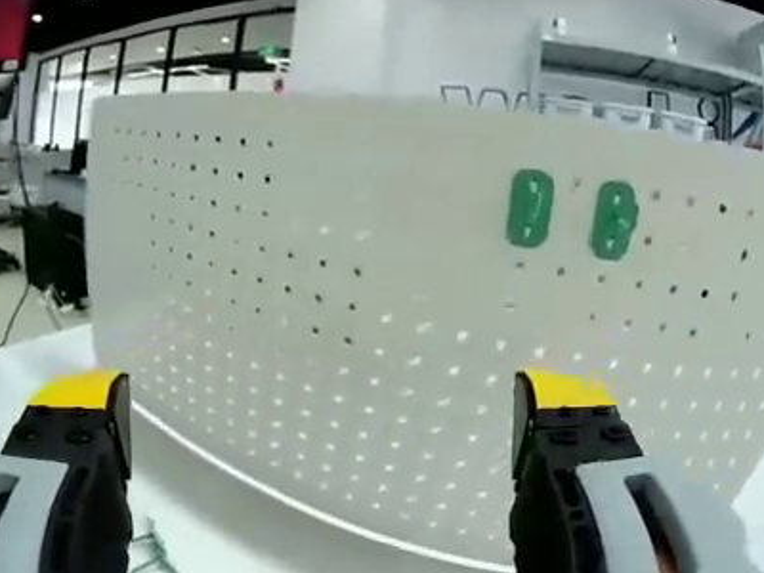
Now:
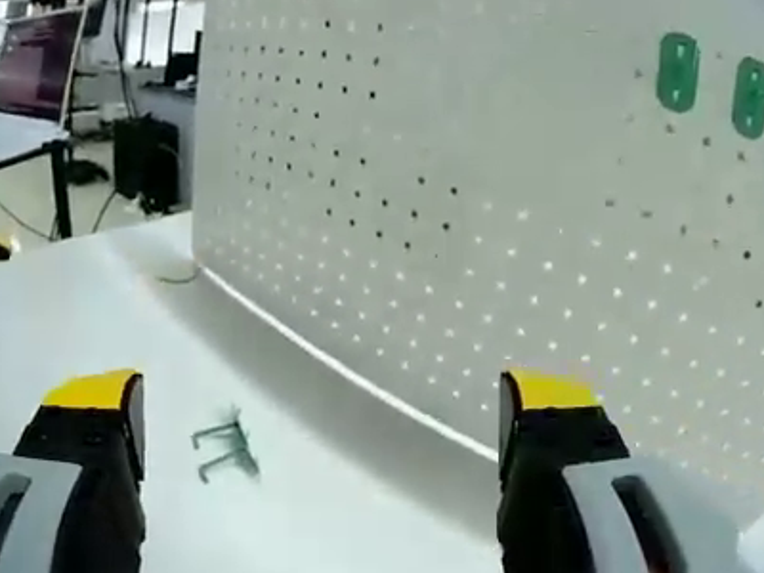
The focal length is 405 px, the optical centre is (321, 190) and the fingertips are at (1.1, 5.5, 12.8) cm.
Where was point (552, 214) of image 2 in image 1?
[444, 329]
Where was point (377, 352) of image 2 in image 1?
[296, 456]
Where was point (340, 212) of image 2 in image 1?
[243, 328]
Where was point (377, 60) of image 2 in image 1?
[267, 179]
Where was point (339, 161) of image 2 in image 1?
[237, 279]
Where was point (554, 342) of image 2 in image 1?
[474, 435]
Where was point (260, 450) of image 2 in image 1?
[177, 556]
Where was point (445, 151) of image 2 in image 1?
[338, 271]
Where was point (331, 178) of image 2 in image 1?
[231, 295]
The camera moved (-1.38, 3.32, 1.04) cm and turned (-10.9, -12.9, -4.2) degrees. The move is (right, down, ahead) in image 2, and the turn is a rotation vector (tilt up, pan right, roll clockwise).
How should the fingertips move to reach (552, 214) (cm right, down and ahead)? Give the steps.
Same point in image 1: (444, 329)
Lens distortion: too large to triangulate
Depth by eye ≈ 21.8 cm
Right of the camera ≈ 14.2 cm
Down from the camera ≈ 1.5 cm
From the fingertips = (right, down, depth) − fingertips = (14.2, 1.5, 21.8) − (1.1, 5.5, 12.8) = (13.1, -4.0, 9.0) cm
Between the fingers? no
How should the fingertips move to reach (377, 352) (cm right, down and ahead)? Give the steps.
Same point in image 1: (296, 456)
Lens distortion: too large to triangulate
Depth by eye ≈ 32.8 cm
Right of the camera ≈ 4.9 cm
Down from the camera ≈ 14.0 cm
From the fingertips = (right, down, depth) − fingertips = (4.9, 14.0, 32.8) − (1.1, 5.5, 12.8) = (3.8, 8.5, 20.0) cm
Between the fingers? no
